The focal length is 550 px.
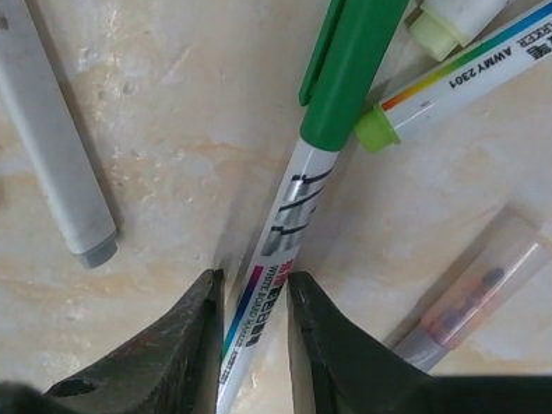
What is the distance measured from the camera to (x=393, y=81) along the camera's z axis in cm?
12.5

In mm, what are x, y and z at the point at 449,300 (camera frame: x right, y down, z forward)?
(48, 26, 152)

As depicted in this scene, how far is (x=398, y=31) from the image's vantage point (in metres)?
0.119

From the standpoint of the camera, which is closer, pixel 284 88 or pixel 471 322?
pixel 284 88

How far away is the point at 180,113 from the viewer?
0.129 meters

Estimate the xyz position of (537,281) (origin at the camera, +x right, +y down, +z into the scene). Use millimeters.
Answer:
(73, 21, 152)

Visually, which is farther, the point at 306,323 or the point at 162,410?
the point at 306,323

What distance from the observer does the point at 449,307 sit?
15.1 centimetres

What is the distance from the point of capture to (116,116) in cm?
13.0

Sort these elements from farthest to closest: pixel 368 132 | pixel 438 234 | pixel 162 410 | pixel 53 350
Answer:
pixel 53 350, pixel 438 234, pixel 368 132, pixel 162 410

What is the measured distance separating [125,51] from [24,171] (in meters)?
0.042

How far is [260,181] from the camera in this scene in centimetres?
13.8

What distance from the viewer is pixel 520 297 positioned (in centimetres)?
15.5

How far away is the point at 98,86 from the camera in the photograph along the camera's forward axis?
126mm

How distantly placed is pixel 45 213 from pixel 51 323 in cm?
3.8

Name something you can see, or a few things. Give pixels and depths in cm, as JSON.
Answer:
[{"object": "green-capped marker", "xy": [292, 210], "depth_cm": 13.1}, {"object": "adjacent marker", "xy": [551, 30], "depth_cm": 10.9}]

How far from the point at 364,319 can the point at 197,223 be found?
2.21 inches

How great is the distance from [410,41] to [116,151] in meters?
0.074
